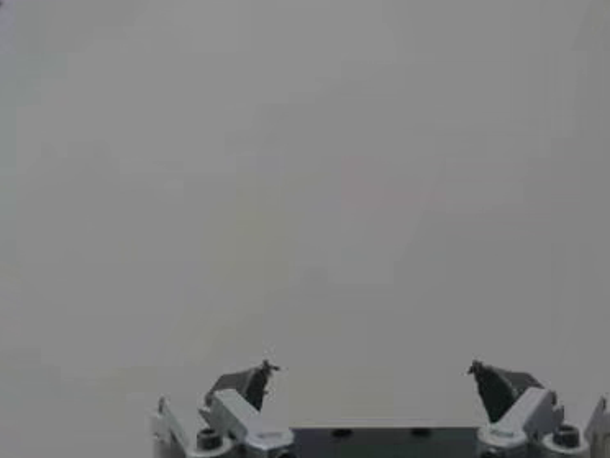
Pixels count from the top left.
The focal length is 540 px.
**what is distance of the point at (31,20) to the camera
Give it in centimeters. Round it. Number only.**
64

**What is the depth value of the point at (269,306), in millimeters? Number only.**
505

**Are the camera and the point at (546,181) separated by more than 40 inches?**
No.

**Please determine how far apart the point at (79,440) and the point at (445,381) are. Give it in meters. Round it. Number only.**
0.35

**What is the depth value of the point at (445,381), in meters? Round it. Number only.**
0.45

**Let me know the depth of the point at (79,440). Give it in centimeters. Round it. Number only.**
52

